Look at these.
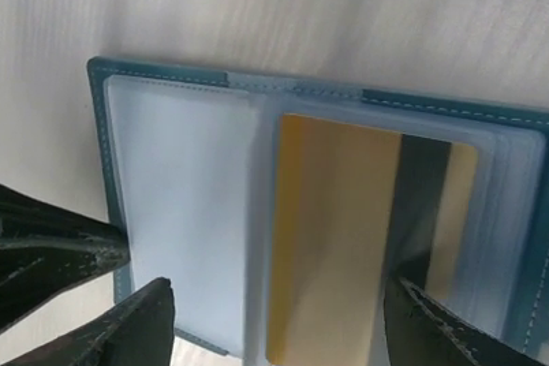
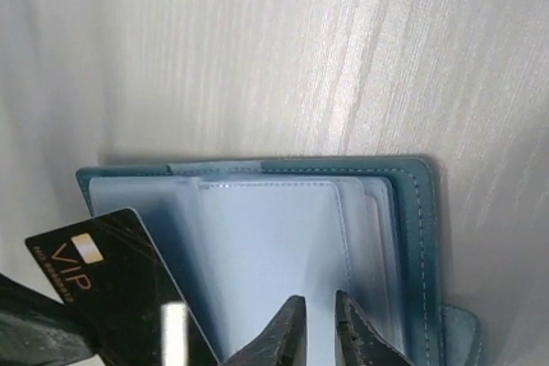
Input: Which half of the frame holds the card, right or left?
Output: left
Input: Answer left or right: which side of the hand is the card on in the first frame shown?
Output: right
